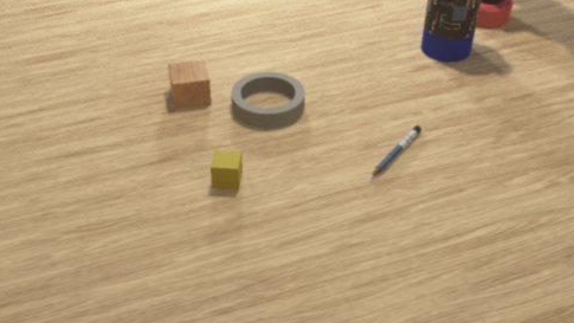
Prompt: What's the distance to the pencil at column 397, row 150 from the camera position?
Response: It's 38.0 inches away.

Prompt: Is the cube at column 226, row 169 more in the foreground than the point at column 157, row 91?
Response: yes

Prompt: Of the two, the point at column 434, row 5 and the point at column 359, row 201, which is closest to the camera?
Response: The nearer one is the point at column 359, row 201.

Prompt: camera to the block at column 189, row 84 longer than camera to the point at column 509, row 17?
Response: no

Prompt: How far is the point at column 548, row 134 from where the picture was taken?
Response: Depth: 39.8 inches.

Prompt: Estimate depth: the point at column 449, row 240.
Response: The point at column 449, row 240 sits about 33.7 inches away.

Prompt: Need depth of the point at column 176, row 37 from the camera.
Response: It's about 47.1 inches away.

